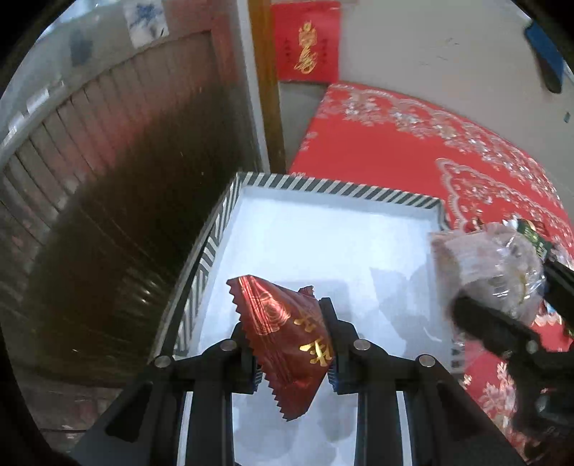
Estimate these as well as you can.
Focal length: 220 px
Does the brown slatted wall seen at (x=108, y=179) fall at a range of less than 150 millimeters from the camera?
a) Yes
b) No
b
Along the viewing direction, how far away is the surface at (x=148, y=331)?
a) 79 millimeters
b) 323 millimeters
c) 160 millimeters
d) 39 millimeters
b
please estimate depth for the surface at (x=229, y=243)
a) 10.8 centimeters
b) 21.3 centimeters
b
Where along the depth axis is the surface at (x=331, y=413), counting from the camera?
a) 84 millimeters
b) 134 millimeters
b
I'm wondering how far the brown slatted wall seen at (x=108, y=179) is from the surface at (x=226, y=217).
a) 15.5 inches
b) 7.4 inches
b
